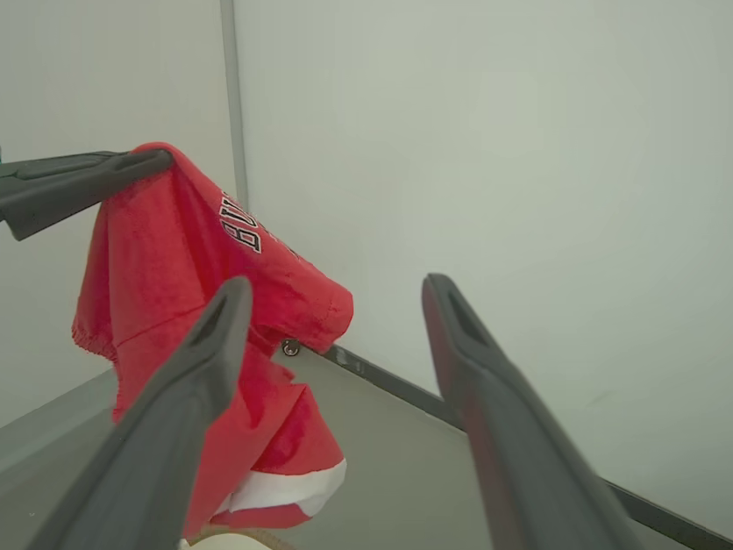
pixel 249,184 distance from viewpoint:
37.1 inches
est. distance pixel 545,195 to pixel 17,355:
33.0 inches
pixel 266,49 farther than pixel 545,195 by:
7.9 inches
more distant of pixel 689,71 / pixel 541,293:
pixel 541,293
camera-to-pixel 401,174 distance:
28.7 inches
